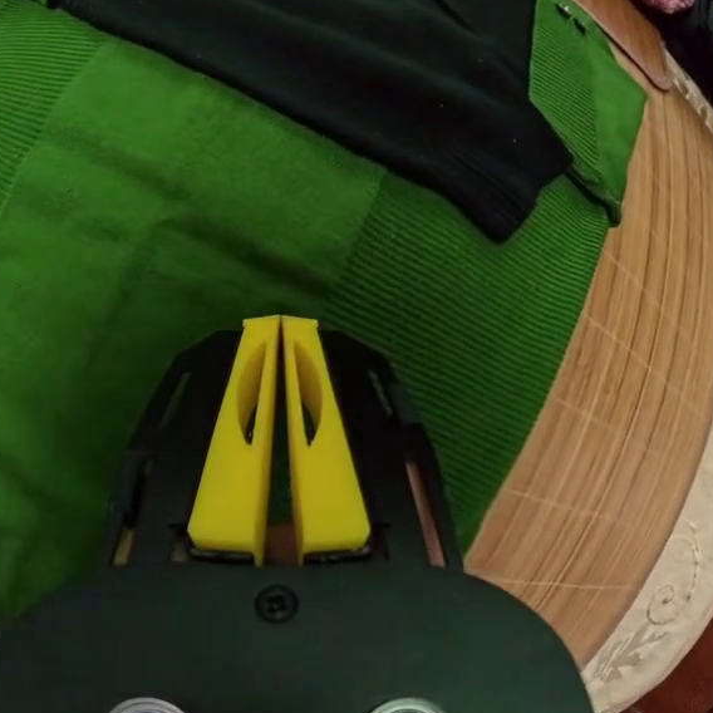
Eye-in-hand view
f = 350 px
How far back from the lens is the spot at (328,273) in centimetres? No need to be exact. Format: JSON
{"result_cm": 16}

What's the distance to the spot at (25,363) from the camera position in centimetres? No need to be exact. Format: JSON
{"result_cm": 13}

How distant is the spot at (85,122) from the spot at (13,571) in centimetres? No need to be exact. Format: JSON
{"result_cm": 28}

How far is the spot at (13,571) from where the picture was taken in centimetres? No need to be exact. Format: JSON
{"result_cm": 12}

From the camera, how far is the spot at (8,327) in centimetres? No need to be exact. Format: JSON
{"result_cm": 12}

